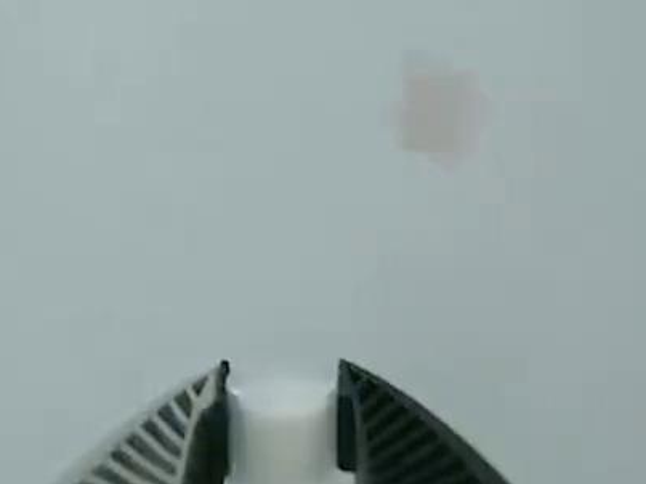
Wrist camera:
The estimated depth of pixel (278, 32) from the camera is 0.50 m.
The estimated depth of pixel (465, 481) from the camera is 0.09 m.
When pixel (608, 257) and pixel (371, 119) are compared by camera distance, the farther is pixel (608, 257).
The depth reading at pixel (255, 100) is 0.51 m.
